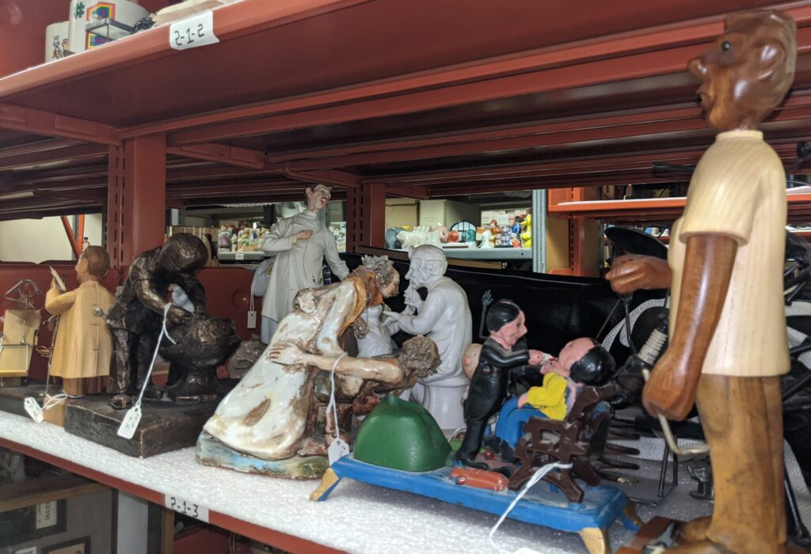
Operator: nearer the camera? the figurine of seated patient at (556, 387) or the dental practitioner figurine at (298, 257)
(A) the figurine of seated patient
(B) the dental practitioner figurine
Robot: (A)
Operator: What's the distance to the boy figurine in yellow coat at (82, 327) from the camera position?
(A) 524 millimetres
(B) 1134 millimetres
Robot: (B)
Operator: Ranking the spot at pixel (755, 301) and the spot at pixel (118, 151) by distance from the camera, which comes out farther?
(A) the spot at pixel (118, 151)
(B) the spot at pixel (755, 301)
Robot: (A)
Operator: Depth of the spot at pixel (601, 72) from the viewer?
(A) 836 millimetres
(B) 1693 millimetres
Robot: (A)
